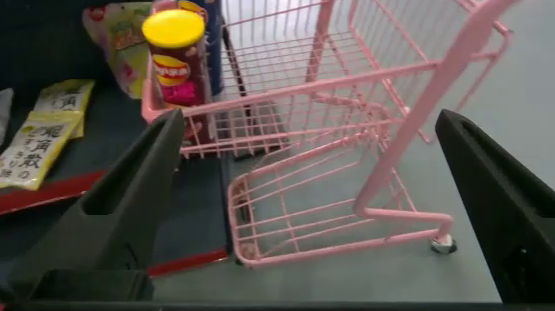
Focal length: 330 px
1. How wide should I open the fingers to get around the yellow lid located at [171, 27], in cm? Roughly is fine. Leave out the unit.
7
